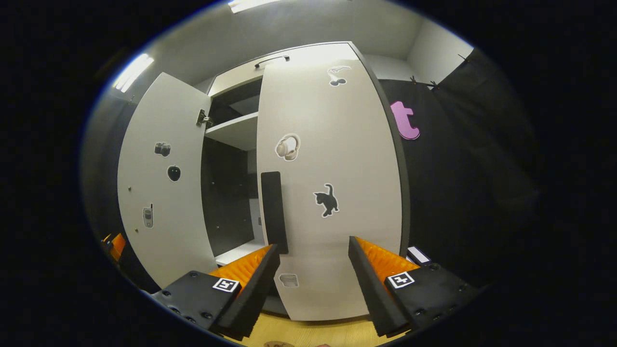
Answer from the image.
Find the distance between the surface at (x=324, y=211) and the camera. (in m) 0.242 metres
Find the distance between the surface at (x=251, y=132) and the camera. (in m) 0.435 metres
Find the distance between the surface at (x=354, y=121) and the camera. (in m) 0.248 metres
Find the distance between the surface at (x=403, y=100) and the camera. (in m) 0.777 metres
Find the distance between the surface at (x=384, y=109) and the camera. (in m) 0.242 metres
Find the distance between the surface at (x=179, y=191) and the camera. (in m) 0.287 metres
